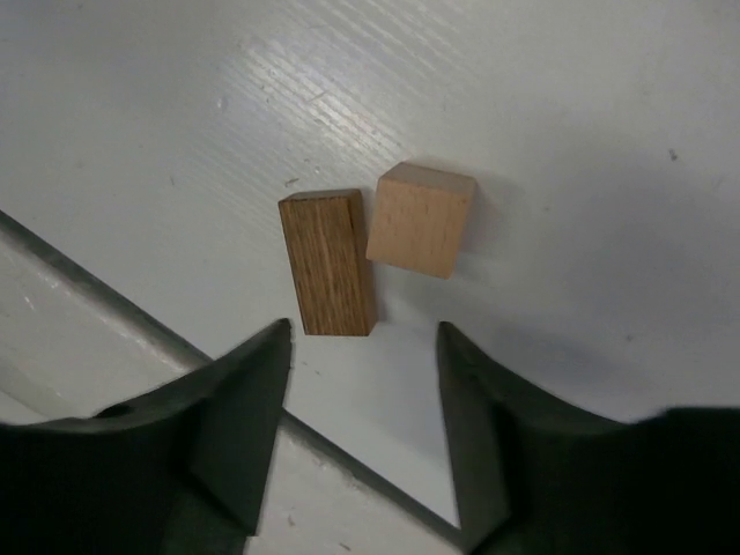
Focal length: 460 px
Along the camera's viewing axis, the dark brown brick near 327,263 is 7 in out.
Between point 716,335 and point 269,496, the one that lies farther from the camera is point 269,496.
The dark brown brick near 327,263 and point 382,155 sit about 2 in from each other.
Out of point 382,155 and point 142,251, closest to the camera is point 382,155.
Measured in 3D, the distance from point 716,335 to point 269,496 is 9 in.
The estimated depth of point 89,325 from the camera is 10 in.
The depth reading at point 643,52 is 5 in.
